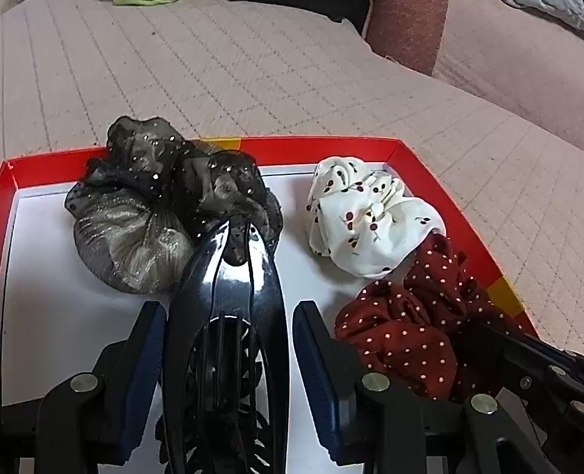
- Work out whether the spot at (52,112) or the spot at (263,289) is the more distant one.
- the spot at (52,112)
- Give a pixel on a dark red polka-dot scrunchie, and its distance along the optical axis in m.
- (403,325), 0.149 m
- Please compare the sheer grey-black scrunchie at (162,205) and the spot at (244,143) and say which is nearer to the camera.
- the sheer grey-black scrunchie at (162,205)
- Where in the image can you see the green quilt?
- not in view
